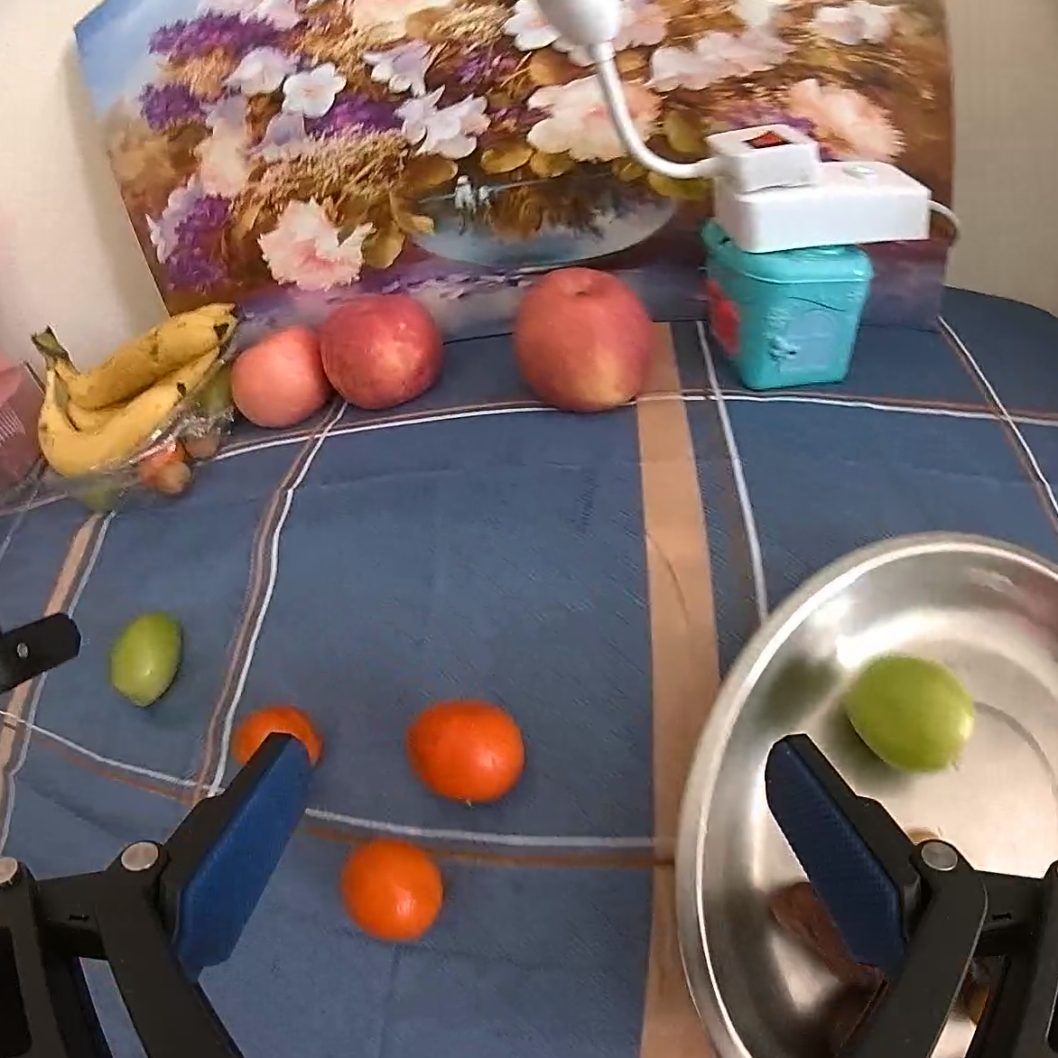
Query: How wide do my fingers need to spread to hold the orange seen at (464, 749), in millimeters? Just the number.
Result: 40
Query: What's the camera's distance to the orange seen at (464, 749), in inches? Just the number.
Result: 6.9
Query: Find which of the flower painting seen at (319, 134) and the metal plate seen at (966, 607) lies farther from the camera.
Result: flower painting
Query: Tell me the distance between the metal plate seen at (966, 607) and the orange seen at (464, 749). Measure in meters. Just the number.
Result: 0.209
